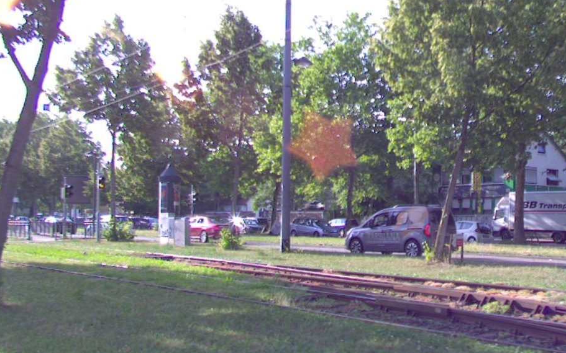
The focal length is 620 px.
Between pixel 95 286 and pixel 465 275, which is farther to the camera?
pixel 465 275

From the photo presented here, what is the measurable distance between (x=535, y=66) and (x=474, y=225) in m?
6.29

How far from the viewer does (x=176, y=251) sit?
2487cm

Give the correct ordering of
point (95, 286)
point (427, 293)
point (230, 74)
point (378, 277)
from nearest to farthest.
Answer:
point (427, 293), point (95, 286), point (378, 277), point (230, 74)

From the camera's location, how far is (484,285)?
11.6 meters

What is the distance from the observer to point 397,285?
11606 millimetres

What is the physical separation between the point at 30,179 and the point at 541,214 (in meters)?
62.4

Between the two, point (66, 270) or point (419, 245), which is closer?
point (66, 270)

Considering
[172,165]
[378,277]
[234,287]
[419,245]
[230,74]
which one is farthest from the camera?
[172,165]

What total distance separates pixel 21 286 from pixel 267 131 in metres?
30.2

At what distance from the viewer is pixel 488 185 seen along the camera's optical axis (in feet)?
177

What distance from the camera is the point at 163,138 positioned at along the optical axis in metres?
33.0

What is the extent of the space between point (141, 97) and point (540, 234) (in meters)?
26.2

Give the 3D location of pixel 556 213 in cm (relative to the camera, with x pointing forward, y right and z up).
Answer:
(3814, 1783, -231)

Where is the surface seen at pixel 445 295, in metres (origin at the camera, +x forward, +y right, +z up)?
(10.25, 2.78, -1.98)

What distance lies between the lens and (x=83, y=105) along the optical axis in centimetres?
3045

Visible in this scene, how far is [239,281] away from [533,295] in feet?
19.3

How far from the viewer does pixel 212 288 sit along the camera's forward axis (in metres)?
11.5

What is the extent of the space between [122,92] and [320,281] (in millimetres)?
19606

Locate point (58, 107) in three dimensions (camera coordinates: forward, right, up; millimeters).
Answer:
(33188, -10786, 3266)

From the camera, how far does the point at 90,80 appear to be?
31937 mm

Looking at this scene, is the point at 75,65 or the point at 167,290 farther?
the point at 75,65

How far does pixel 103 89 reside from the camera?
3350 centimetres
